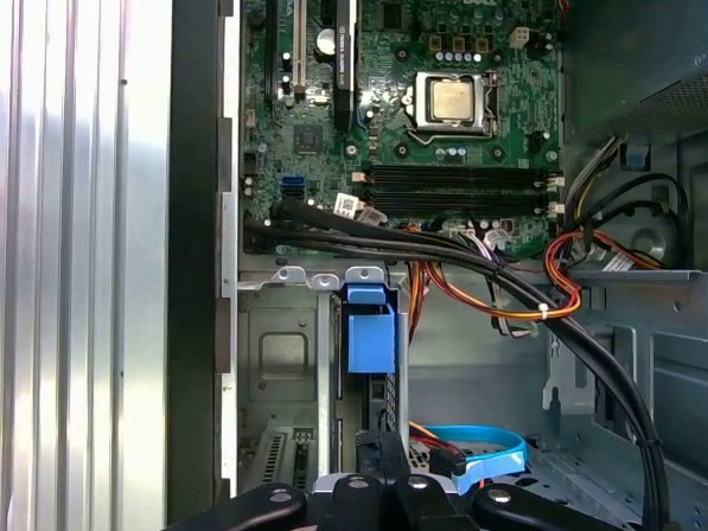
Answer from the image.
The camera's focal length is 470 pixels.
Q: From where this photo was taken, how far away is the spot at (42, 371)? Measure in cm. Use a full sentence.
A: The spot at (42, 371) appears at a camera distance of 35 cm.
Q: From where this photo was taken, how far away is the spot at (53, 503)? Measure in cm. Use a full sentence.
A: The spot at (53, 503) appears at a camera distance of 35 cm.
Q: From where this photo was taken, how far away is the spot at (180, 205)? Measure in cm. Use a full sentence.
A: The spot at (180, 205) appears at a camera distance of 19 cm.
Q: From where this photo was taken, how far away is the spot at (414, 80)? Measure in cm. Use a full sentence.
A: The spot at (414, 80) appears at a camera distance of 36 cm.
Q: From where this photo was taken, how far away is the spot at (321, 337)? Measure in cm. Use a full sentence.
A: The spot at (321, 337) appears at a camera distance of 22 cm.
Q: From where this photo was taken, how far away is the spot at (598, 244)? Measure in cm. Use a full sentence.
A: The spot at (598, 244) appears at a camera distance of 34 cm.
